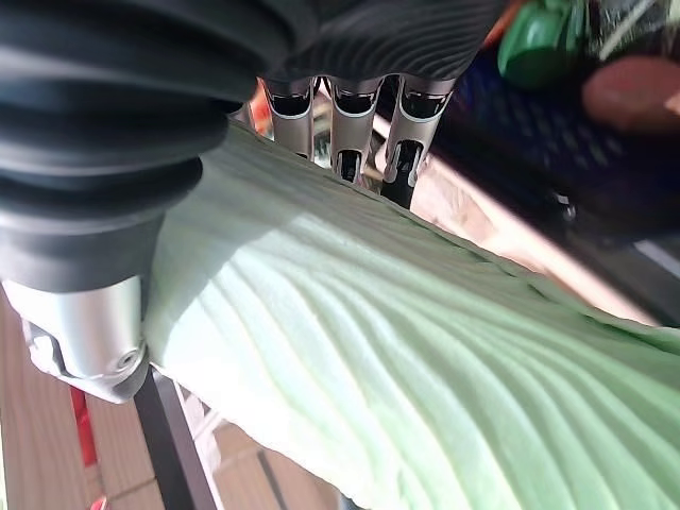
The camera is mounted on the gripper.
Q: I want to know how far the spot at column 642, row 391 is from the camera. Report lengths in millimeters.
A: around 69 millimetres
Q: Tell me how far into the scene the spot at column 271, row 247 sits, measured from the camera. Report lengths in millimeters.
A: around 87 millimetres
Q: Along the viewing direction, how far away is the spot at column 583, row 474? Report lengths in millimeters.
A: around 70 millimetres
